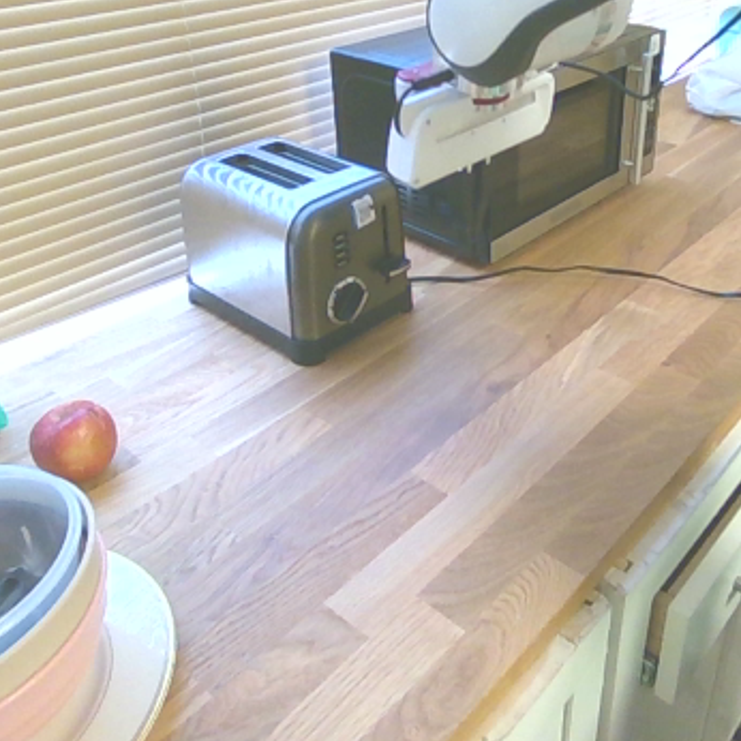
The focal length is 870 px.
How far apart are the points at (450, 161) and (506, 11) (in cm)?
22.2
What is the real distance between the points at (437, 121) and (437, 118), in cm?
0.2
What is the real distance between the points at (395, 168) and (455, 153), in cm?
6.0
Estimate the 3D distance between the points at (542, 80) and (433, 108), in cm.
13.9
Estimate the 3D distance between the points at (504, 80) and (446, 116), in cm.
14.0
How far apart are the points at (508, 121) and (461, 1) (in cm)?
23.7
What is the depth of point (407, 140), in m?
0.752
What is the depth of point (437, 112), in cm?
75.3
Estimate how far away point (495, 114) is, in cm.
82.1
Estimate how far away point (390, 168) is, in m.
0.776
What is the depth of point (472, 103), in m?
0.783
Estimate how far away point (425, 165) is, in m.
0.771
